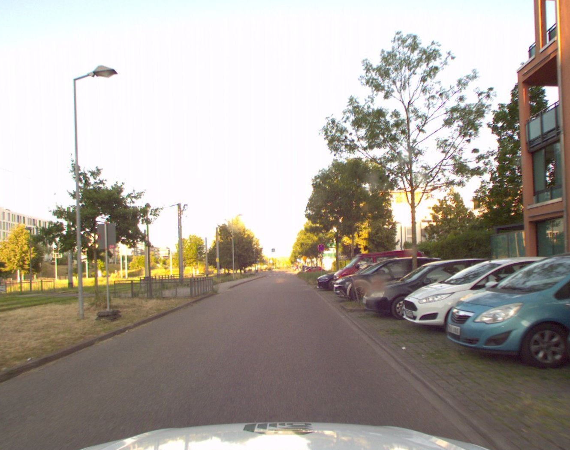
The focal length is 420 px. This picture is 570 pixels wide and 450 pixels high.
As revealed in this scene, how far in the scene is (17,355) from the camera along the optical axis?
22.7 feet

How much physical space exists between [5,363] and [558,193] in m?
17.8

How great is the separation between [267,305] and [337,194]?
14.0 meters

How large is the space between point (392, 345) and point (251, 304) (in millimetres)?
9441

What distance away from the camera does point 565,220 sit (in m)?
14.8

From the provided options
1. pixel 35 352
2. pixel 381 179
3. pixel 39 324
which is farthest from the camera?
pixel 381 179

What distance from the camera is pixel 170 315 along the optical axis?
13.6 meters

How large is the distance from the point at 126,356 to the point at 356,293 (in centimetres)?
844

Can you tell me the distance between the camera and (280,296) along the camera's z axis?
20.2m

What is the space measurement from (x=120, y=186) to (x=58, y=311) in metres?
4.96

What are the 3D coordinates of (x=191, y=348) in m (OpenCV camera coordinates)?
(-1.80, 2.32, 7.65)

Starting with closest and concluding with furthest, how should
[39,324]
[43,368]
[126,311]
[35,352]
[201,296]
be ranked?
[43,368] < [35,352] < [39,324] < [126,311] < [201,296]

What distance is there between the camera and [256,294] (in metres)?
22.2

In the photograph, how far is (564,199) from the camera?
49.1ft

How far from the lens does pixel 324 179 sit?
2675 cm

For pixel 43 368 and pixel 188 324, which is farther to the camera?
pixel 188 324

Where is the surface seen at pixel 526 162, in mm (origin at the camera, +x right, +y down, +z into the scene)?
(9635, -2424, 17408)

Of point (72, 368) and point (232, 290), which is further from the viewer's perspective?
point (232, 290)

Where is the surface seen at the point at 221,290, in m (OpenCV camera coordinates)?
(-4.21, 4.27, 26.67)

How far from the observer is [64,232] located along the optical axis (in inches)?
568

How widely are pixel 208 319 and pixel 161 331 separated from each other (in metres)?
2.20

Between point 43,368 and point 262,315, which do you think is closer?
point 43,368

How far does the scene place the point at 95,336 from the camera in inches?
350
